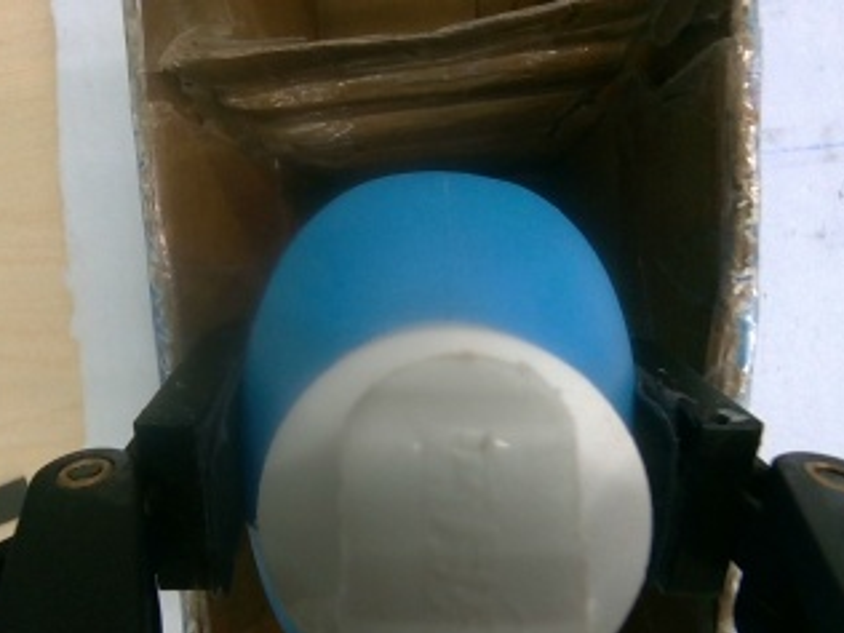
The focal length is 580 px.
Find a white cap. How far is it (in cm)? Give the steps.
Location: (458, 506)
Edge pixels: (263, 483), (645, 483)
Size in pixels = 645 - 263 = 382 px
Real size ≈ 4.1 cm
Depth = focal length * real size / size in pixels = 580 * 4.1 / 382 = 6.2 cm
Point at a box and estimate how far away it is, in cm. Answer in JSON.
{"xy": [583, 100], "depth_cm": 14.3}
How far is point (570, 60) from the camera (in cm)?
12.2
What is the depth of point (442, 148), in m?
0.181
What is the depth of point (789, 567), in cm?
6.4
